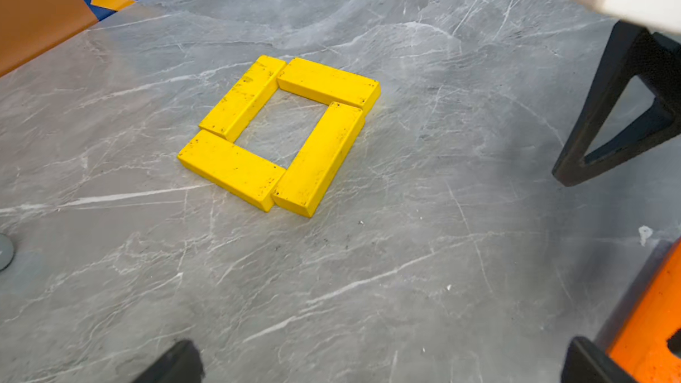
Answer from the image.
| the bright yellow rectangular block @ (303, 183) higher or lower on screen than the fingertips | Higher. |
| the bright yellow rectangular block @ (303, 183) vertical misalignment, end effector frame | Down by 2.2 inches. |
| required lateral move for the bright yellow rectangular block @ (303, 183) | Left. |
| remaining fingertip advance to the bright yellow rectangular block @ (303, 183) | 6.5 inches. |
